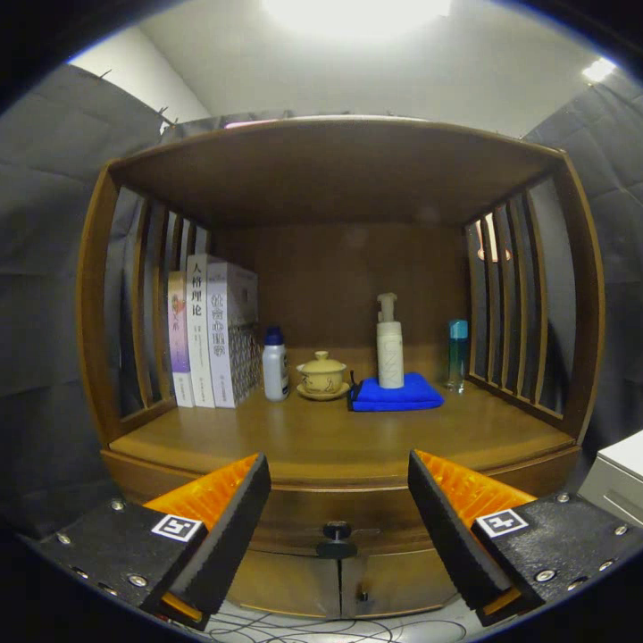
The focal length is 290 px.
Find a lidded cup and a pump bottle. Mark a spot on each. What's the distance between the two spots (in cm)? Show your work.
Lidded cup: at (321, 375), depth ≈ 44.8 cm
Pump bottle: at (389, 346), depth ≈ 48.1 cm
Gap in the image plane ≈ 12.2 cm
Depth gap = 48.1 − 44.8 = 3.3 cm
Total distance = √(gap in the image plane² + depth gap²) = √(12.2² + 3.3²) = 12.6 cm
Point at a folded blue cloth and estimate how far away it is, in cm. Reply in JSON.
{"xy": [397, 395], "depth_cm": 42.4}
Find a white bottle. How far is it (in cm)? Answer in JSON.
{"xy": [275, 364], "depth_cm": 45.0}
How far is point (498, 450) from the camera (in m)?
0.251
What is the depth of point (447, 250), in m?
0.551
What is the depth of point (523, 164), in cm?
24.0
